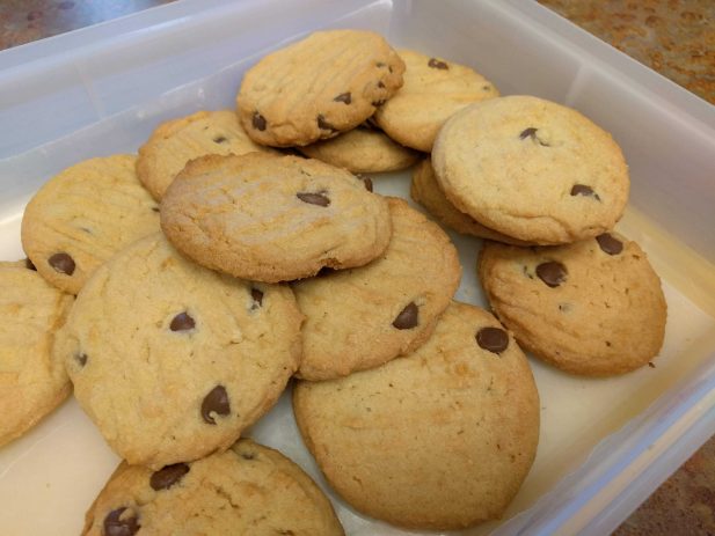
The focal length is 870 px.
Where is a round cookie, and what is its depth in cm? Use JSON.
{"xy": [176, 353], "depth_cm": 25.5}
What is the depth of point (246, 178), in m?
0.272
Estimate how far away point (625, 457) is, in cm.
25.7
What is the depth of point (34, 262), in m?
0.295
